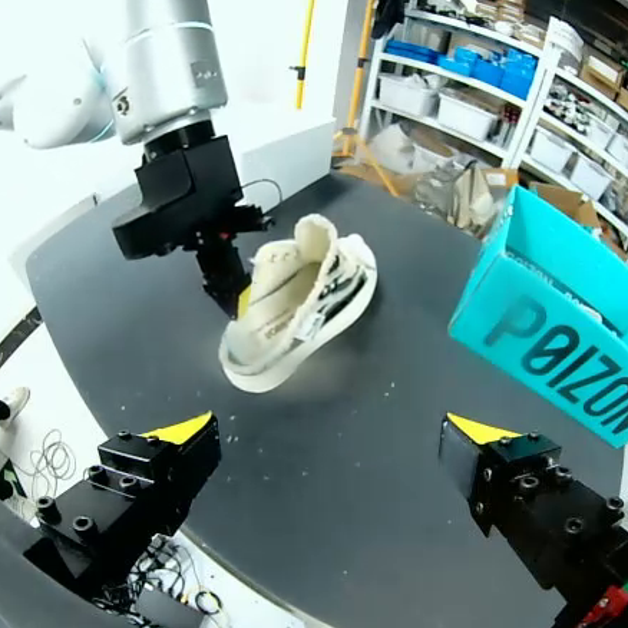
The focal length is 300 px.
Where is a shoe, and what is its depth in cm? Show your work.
Position in the image: (320, 304)
Opposite edges: (254, 260), (324, 343)
Apparent size = sqrt((324 - 254)**2 + (343 - 260)**2) = 109 px
Actual size ~ 12.3 cm
Depth = focal length * actual size / apparent size = 300 * 12.3 / 109 = 33.9 cm
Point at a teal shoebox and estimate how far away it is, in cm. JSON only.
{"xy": [552, 310], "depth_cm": 27.8}
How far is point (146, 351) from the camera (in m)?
0.331
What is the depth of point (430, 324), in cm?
41.6
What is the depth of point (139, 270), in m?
0.413
